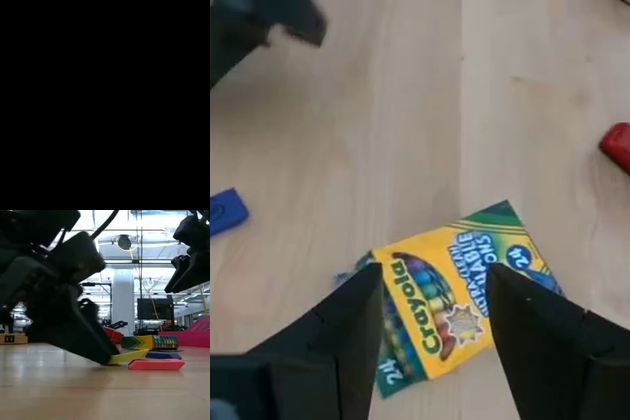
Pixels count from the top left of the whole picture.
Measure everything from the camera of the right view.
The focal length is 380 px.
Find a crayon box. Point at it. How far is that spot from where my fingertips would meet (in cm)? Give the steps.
Where the fingertips would meet: pixel (434, 275), depth: about 10.9 cm
Crayon box: pixel (448, 295), depth: about 20.3 cm
Ahead = object depth - fingertip depth = 20.3 - 10.9 = 9.4 cm
Right of the fingertips: about 1.7 cm
Down from the fingertips: about 2.7 cm
Distance = sqrt(ahead^2 + right^2 + down^2) = sqrt(9.4^2 + 1.7^2 + 2.7^2) = 9.9 cm
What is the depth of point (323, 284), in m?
0.218
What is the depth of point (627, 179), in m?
0.309
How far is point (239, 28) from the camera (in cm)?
20.7
